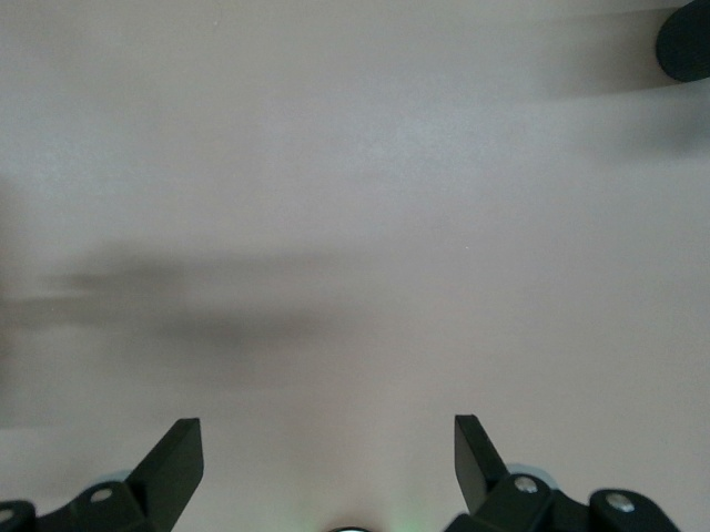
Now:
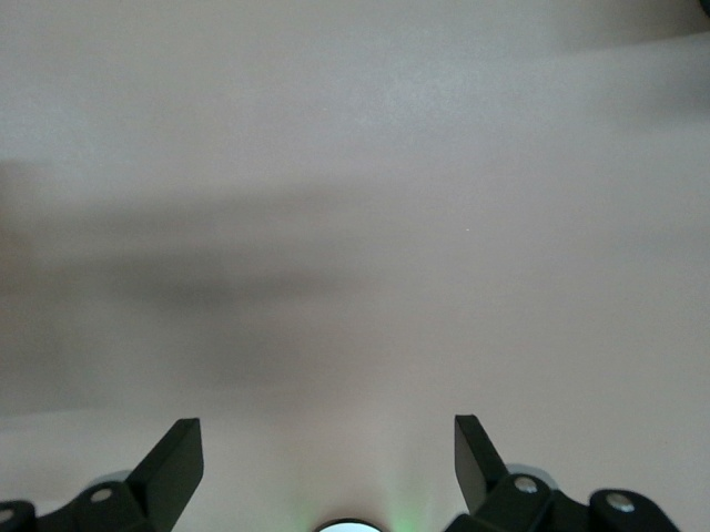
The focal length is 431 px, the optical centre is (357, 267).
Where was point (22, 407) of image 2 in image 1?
[55, 401]
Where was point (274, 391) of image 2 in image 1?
[287, 394]
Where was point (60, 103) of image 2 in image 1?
[121, 129]
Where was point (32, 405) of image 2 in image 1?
[64, 399]
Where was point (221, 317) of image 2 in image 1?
[243, 321]
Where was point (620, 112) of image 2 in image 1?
[599, 149]
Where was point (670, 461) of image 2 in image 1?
[661, 477]
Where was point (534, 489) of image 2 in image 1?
on the gripper
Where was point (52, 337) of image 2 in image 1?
[90, 335]
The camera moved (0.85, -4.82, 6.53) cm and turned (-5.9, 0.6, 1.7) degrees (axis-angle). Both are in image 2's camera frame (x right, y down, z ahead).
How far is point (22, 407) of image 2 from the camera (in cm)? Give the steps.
In image 1: (55, 401)
Lens distortion: small
With the camera's turn undone = (55, 401) rotated by (5.9, -0.6, -1.7) degrees = (60, 363)
Shift in y = 363 - 407 = -44 px
Pixels from centre = 363 - 267 = 96 px
Depth = (focal length * move down - pixels from centre * move ahead) / shift = (431 * (-4.82) - 96 * 6.53) / (-44) = (-2077.42 - 626.88) / (-44) = -2704.3 / (-44) = 61.5 cm
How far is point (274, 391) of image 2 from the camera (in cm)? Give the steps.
In image 1: (287, 394)
Lens distortion: small
With the camera's turn undone = (287, 394) rotated by (5.9, -0.6, -1.7) degrees = (287, 349)
Shift in y = 349 - 391 = -42 px
Pixels from centre = 349 - 267 = 82 px
Depth = (focal length * move down - pixels from centre * move ahead) / shift = (431 * (-4.82) - 82 * 6.53) / (-42) = (-2077.42 - 535.46) / (-42) = -2612.88 / (-42) = 62.2 cm
